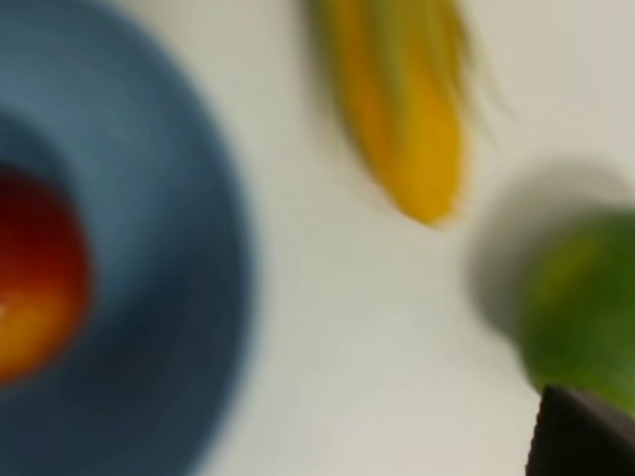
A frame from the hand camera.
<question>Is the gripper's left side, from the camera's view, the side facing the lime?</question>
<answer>No.</answer>
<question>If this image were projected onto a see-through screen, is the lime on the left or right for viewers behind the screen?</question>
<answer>Left.</answer>
